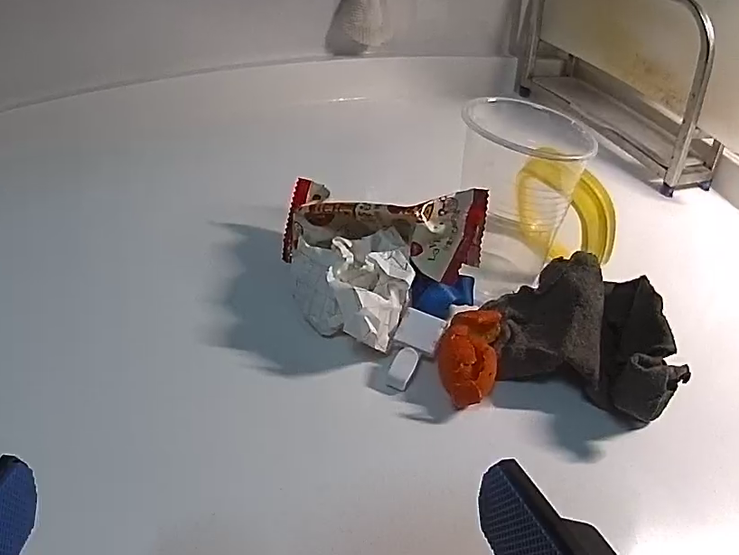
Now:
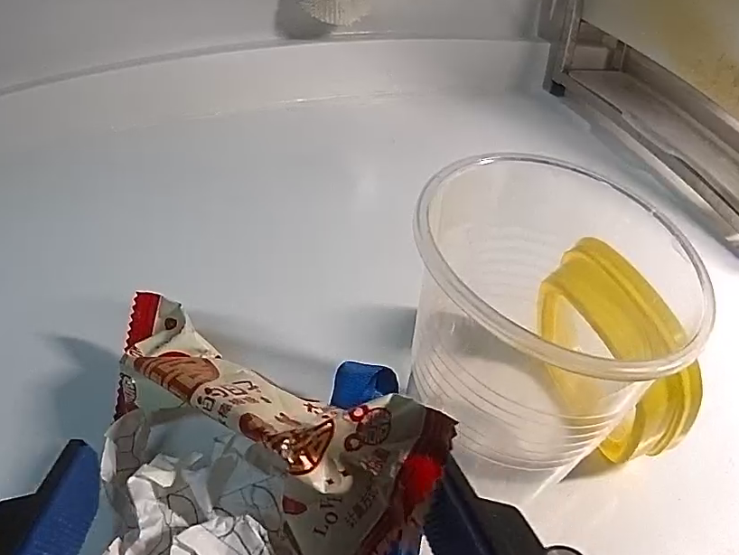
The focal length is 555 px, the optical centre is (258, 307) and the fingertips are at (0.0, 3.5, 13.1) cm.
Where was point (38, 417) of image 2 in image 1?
[226, 260]
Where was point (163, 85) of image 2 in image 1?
[243, 85]
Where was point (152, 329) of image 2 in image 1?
[306, 199]
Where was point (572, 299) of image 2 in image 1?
[536, 176]
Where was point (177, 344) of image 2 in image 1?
[328, 199]
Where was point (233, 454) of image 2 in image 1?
[378, 236]
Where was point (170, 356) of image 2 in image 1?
[323, 205]
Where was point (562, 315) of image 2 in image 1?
[531, 187]
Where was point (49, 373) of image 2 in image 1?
[223, 241]
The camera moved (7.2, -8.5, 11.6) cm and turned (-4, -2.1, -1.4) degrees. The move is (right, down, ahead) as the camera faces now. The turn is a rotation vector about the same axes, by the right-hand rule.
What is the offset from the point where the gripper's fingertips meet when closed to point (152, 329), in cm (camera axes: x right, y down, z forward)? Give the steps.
Match in image 1: (306, 199)
Lens distortion: small
Corrected for the turn = (306, 199) rotated by (4, 2.1, 1.4) degrees = (331, 159)
Shift in x = 331 − 152 = 179 px
Pixels from centre = 331 − 258 = 73 px
Depth = (focal length × move right − pixels from centre × move ahead) ÷ shift = (555 × 7.2 − 73 × 11.6) ÷ 179 = (3996 − 846.8) ÷ 179 = 3149.2 ÷ 179 = 17.6 cm
Right of the camera = (x − centre x) × depth ÷ focal length = (152 − 258) × 17.6 ÷ 555 = -3.4 cm
Down from the camera = (y − centre y) × depth ÷ focal length = (329 − 307) × 17.6 ÷ 555 = 0.7 cm
Offset = (right, down, depth) − fingertips = (-3.4, 0.7, 17.6) − (0.0, 3.5, 13.1) = (-3.4, -2.8, 4.5) cm
Between the fingers? no
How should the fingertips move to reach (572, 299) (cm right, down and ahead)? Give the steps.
Match in image 1: (536, 176)
Lens distortion: too large to triangulate
Depth ≈ 13.9 cm
Right of the camera ≈ 8.9 cm
Down from the camera ≈ -0.2 cm
Offset = (right, down, depth) − fingertips = (8.9, -0.2, 13.9) − (0.0, 3.5, 13.1) = (8.9, -3.7, 0.8) cm
Between the fingers? no
